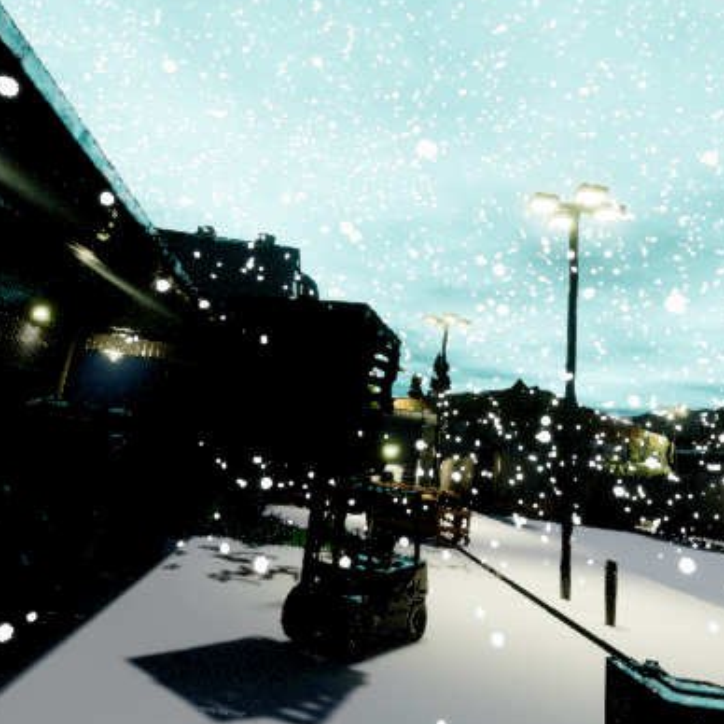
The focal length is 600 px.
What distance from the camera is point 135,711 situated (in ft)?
21.0

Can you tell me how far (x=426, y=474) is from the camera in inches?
1202

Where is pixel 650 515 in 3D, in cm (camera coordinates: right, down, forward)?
(1914, 985, 4221)

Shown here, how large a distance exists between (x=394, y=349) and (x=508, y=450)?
97.8 feet

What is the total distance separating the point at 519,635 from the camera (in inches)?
454

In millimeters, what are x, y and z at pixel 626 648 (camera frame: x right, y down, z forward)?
(4450, 4735, 11038)

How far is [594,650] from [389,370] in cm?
664

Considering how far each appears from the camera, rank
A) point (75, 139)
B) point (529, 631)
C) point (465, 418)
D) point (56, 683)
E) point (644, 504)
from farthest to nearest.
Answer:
point (465, 418) > point (644, 504) > point (529, 631) > point (56, 683) > point (75, 139)

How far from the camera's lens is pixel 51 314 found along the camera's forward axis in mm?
19312

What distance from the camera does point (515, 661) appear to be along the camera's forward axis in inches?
391

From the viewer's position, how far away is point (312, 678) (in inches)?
315

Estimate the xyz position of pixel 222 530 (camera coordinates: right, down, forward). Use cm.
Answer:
(-403, 467, 1782)

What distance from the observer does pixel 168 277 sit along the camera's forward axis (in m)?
10.9

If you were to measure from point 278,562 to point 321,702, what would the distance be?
7959mm

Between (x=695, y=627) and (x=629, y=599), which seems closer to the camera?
(x=695, y=627)

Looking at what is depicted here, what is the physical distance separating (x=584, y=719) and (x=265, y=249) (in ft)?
61.7

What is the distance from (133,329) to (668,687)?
2277cm

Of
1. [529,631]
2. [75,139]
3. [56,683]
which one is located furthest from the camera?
[529,631]

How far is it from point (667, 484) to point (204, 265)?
33240 mm

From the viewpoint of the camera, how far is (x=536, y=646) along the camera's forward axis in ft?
35.9

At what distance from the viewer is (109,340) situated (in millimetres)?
22229

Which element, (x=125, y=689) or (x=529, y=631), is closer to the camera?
(x=125, y=689)

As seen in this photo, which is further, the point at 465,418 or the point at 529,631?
the point at 465,418
